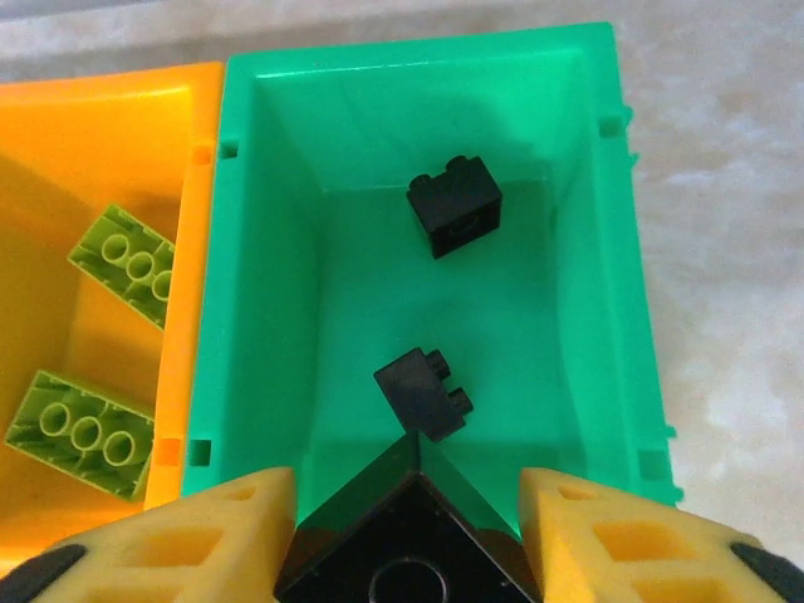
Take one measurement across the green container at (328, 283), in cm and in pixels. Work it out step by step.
True size ~ 11.8 cm
Opposite edges: (205, 303), (640, 267)
Apparent size = sqrt((640 - 205)**2 + (303 - 267)**2) = 436 px
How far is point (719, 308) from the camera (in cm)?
19.6
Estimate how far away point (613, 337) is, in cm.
12.5
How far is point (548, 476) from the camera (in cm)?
8.5
